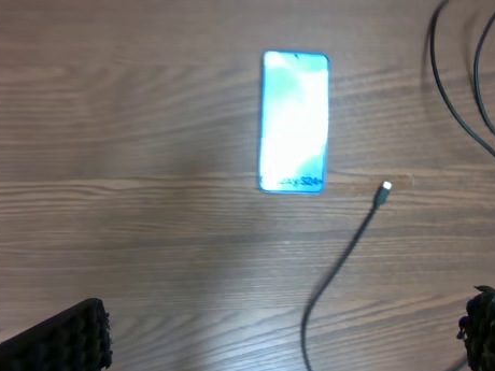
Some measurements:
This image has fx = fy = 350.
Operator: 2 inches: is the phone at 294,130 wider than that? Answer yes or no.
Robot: Yes.
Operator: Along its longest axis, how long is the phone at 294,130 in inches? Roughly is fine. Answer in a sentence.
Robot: It's about 6 inches long.
